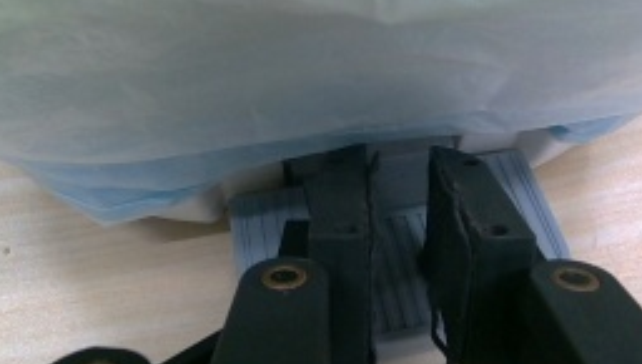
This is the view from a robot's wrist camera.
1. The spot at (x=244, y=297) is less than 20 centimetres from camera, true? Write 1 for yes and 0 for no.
1
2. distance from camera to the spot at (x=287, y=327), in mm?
The z-distance from the camera to the spot at (x=287, y=327) is 62 millimetres.
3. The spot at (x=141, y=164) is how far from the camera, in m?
The spot at (x=141, y=164) sits 0.081 metres from the camera.
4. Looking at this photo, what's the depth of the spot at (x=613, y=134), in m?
In this image, the depth of the spot at (x=613, y=134) is roughly 0.148 metres.
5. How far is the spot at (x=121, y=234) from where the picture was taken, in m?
The camera is separated from the spot at (x=121, y=234) by 0.132 metres.
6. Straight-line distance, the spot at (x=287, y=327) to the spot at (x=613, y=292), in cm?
A string stretched from the spot at (x=287, y=327) to the spot at (x=613, y=292) would measure 4.1 centimetres.
